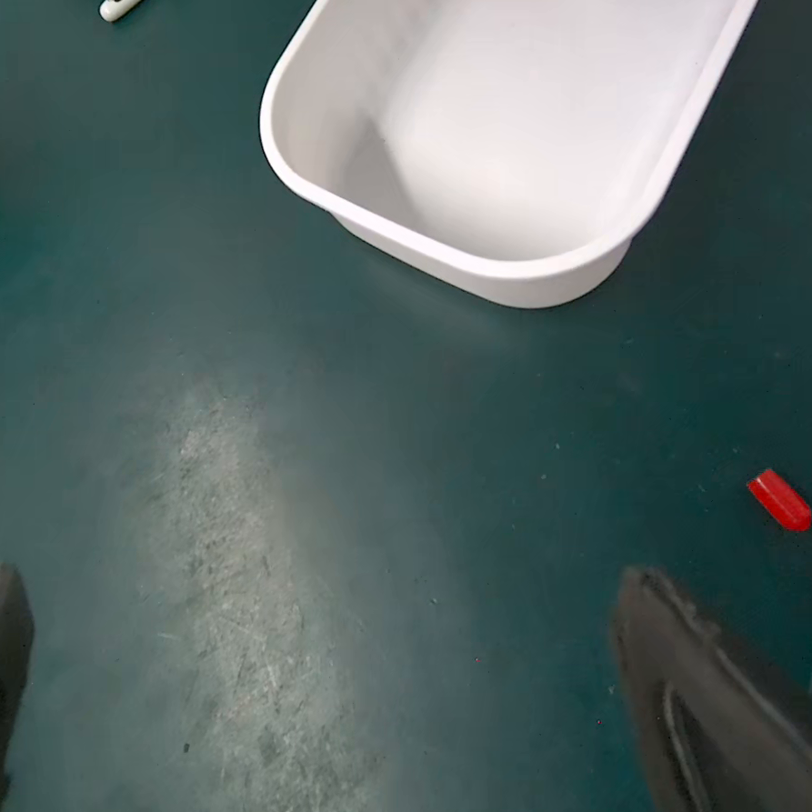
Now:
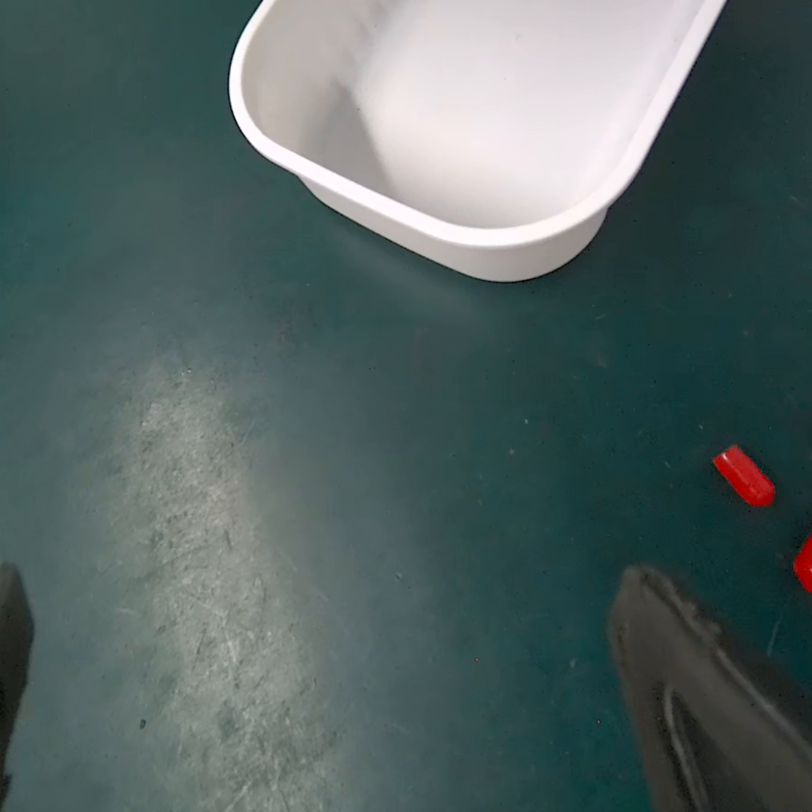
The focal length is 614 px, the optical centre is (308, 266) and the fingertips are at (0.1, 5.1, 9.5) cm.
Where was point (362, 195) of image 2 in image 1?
[390, 229]
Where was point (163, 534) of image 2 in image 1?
[202, 559]
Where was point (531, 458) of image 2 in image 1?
[564, 484]
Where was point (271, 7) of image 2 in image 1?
[298, 47]
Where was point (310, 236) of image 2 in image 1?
[341, 265]
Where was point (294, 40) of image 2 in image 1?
[321, 77]
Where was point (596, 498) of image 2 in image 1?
[630, 523]
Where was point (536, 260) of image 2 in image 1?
[563, 288]
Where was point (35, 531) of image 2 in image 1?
[79, 557]
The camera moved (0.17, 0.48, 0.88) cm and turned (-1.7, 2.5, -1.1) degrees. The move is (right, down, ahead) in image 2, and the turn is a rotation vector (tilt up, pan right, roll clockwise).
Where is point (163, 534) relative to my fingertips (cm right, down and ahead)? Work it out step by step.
Same point in image 1: (202, 559)
Lens distortion: small
Corrected for the turn = (202, 559) rotated by (1.7, -2.5, 1.1) degrees = (170, 537)
Parallax in x = 170 - 163 = 7 px, too small to triangulate
Depth by eye ~ 26.4 cm
Right of the camera ~ -6.3 cm
Down from the camera ~ 10.8 cm
Offset = (right, down, depth) - fingertips = (-6.3, 10.8, 26.4) - (0.1, 5.1, 9.5) = (-6.4, 5.7, 16.9) cm
Would the fingertips close on that exact spot? no
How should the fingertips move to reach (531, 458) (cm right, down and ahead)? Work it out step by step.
Same point in image 1: (564, 484)
Lens distortion: small
Corrected for the turn = (564, 484) rotated by (1.7, -2.5, 1.1) degrees = (527, 465)
Parallax in y = 465 - 458 = 7 px, too small to triangulate
Depth by eye ~ 23.5 cm
Right of the camera ~ 8.5 cm
Down from the camera ~ 6.9 cm
Offset = (right, down, depth) - fingertips = (8.5, 6.9, 23.5) - (0.1, 5.1, 9.5) = (8.4, 1.8, 14.0) cm
Would the fingertips close on that exact spot? no
